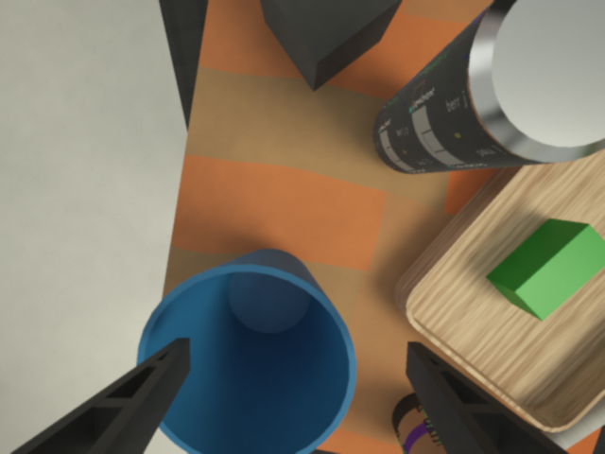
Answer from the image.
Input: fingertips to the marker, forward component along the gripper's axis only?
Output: About 0.097 m along the axis.
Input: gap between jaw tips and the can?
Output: roughly 0.106 m
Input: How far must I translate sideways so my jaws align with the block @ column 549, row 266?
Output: 0.149 m to the right.
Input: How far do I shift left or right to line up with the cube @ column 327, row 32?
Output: Maybe 0.014 m to the right.
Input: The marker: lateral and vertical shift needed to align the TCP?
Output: Shift it 0.200 m to the right and 0.109 m down.
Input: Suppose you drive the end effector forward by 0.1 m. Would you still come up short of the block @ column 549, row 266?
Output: No.
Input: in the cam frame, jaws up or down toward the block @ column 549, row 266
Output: Go up.
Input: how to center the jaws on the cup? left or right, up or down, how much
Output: Move 0.028 m to the left and 0.046 m down to align with the cup.
